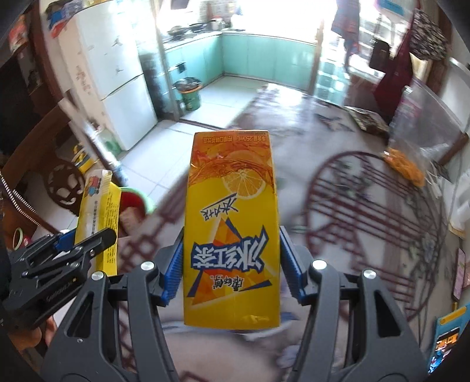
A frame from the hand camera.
Seen from the wrist camera, is moving the green kitchen bin at pixel (189, 94) toward the white fridge at pixel (117, 73) a move to the right or to the left?
left
Estimate the width of the yellow iced tea carton at pixel (232, 229): is it below 90 mm? Write 1 for yes and 0 for no.
1
Camera-relative depth: does the patterned cloth at pixel (367, 206) move closer or farther to get to the yellow iced tea carton at pixel (232, 229)?
closer
If a person carried the white fridge at pixel (117, 73) to the patterned cloth at pixel (367, 206), would they be moving it farther from the camera or closer to the camera?
closer
Using the yellow iced tea carton at pixel (232, 229) as the baseline, is the green kitchen bin at pixel (189, 94) closer to the camera or farther from it?
farther
Across the image, toward the white fridge at pixel (117, 73), which way does the patterned cloth at pixel (367, 206) need to go? Left or right?
left
For a robot that picked up the yellow iced tea carton at pixel (232, 229), which way would it carry it to reach the patterned cloth at pixel (367, 206), left or right in the frame?
right
